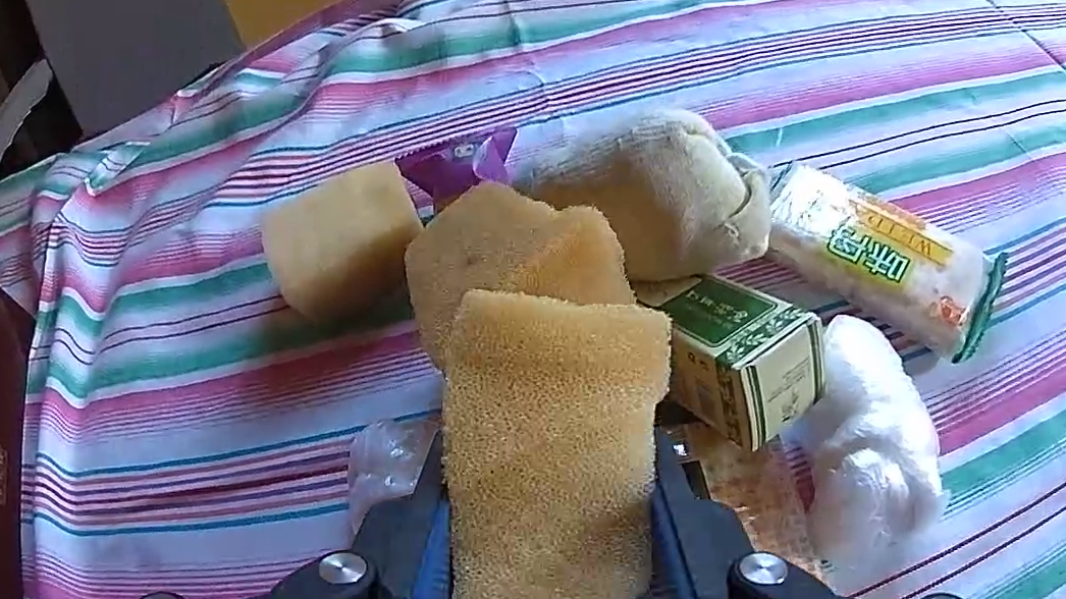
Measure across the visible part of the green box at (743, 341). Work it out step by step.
Physical size ≈ 4.1 cm
Opposite edges: (701, 418), (770, 295)
Size in pixels = sqrt((770 - 701)^2 + (418 - 295)^2) = 141 px
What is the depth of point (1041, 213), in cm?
22.4
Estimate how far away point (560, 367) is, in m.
0.103
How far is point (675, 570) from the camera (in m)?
0.077
